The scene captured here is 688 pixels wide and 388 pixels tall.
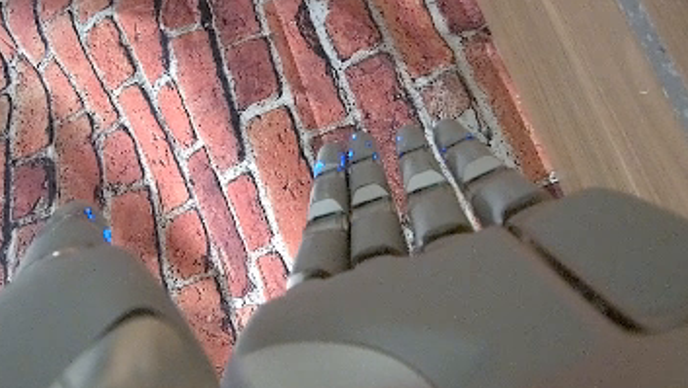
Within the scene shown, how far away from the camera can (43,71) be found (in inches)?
26.04

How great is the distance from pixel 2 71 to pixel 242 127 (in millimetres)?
521

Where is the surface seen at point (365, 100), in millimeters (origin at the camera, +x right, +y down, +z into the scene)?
(23, -104, 514)

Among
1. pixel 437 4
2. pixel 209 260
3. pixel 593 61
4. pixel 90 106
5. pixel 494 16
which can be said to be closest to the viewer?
pixel 593 61

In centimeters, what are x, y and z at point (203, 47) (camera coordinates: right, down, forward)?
(-18.8, -18.0, 54.8)

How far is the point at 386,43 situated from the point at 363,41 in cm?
2.9

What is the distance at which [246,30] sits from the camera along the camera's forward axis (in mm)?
550

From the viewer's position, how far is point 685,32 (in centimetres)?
22.3

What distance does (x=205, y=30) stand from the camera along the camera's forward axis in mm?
557

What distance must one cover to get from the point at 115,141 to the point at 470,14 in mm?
534

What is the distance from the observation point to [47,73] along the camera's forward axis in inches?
25.88

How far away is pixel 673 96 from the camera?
0.254 meters

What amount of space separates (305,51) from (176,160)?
23.2 centimetres

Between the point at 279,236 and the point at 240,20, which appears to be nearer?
the point at 279,236

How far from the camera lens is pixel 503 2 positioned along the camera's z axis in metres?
0.436

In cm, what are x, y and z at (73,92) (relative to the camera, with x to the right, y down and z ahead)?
(-43.9, -15.1, 65.2)

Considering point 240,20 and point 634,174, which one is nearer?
point 634,174

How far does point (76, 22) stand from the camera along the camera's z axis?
0.605 meters

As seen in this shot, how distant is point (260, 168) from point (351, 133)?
11.5 cm

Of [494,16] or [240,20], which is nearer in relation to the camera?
[494,16]

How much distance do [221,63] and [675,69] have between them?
45.9 centimetres

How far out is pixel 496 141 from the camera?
49.7 cm

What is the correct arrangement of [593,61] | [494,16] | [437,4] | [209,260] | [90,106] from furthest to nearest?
1. [90,106]
2. [209,260]
3. [437,4]
4. [494,16]
5. [593,61]
